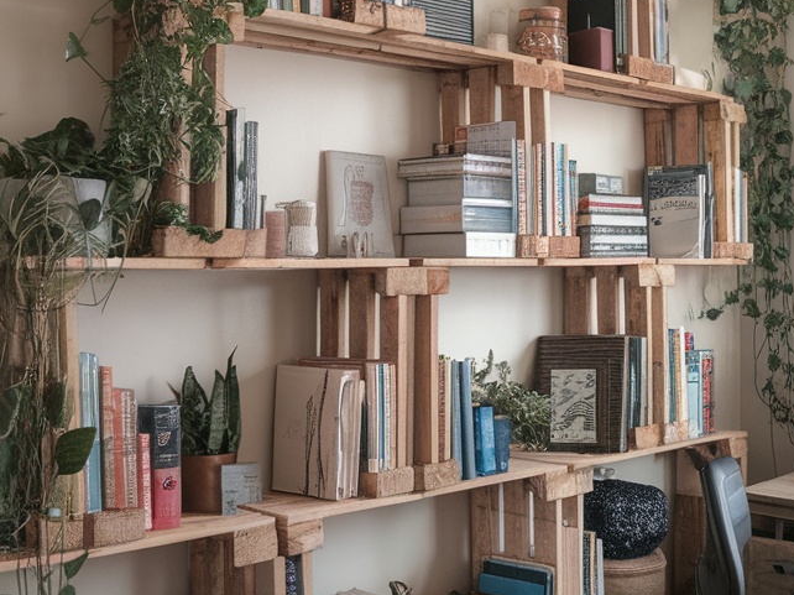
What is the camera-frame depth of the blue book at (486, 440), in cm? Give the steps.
Edges: (484, 406), (486, 475)
Physical size parallel to the image plane ≈ 17.9 cm
Size in the image = √((486 - 484)² + (475 - 406)²) = 69 px
Focal length ≈ 1170 px
Depth = focal length · physical size / size in the image = 1170 · 17.9 / 69 = 303.5 cm
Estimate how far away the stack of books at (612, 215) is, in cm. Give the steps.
Edges: (609, 175), (609, 257)
Physical size parallel to the image plane ≈ 23.8 cm
Size in the image = 257 - 175 = 82 px
Depth = focal length · physical size / size in the image = 1170 · 23.8 / 82 = 339.6 cm
